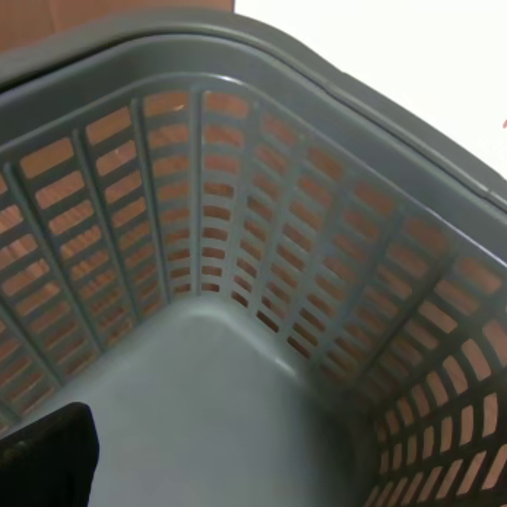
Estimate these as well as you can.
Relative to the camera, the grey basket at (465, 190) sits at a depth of 7.6 in.
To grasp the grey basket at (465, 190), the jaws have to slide right.
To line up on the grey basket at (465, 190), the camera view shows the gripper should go up.
